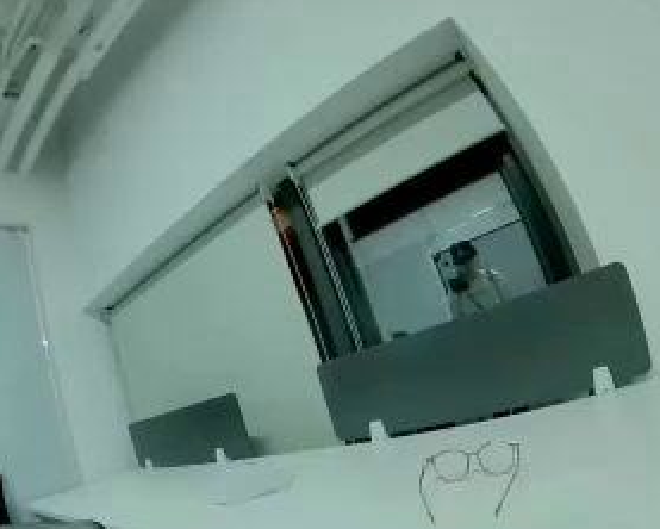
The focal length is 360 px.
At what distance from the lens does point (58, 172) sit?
2.150 metres

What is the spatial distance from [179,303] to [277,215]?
663mm

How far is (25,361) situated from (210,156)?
1468 mm

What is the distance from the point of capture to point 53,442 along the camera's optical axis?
1.336 metres

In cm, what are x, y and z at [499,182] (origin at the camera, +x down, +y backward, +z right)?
(-32.6, -147.5, 65.4)

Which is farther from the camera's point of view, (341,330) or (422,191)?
(422,191)

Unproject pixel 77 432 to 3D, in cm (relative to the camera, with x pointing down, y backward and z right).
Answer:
(88.2, -146.7, -133.6)

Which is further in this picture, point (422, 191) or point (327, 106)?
point (422, 191)

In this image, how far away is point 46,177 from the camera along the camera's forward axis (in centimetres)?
205.0

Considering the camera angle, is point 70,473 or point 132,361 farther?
point 132,361

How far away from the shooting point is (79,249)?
1.930 m

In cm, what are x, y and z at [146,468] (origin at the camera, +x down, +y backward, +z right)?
(101.7, -144.5, -87.9)

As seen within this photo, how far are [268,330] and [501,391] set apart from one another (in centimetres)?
89.5

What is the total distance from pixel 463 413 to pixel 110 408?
1.843 meters

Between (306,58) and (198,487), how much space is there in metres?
1.508

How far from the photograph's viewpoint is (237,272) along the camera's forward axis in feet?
5.084

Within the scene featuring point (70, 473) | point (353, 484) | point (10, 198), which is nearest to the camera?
point (353, 484)

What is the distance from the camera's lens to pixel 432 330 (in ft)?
3.155

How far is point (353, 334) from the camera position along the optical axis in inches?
53.39

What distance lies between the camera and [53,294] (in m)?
1.736

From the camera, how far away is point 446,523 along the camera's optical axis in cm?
42.9

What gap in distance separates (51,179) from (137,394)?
166.7 cm

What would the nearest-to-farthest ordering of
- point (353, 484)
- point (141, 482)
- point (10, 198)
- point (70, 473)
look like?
point (353, 484), point (141, 482), point (70, 473), point (10, 198)
